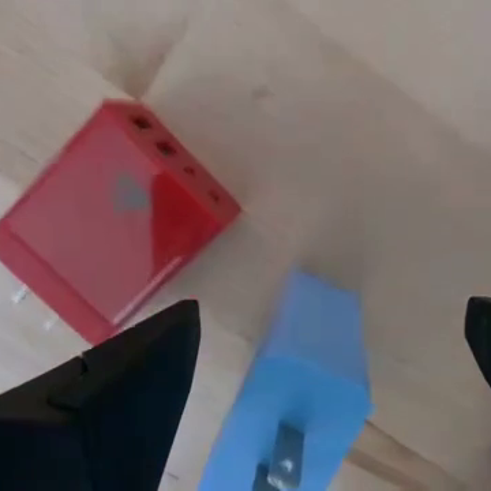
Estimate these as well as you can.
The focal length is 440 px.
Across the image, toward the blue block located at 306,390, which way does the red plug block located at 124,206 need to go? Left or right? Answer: right
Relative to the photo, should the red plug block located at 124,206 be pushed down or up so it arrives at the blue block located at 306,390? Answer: down
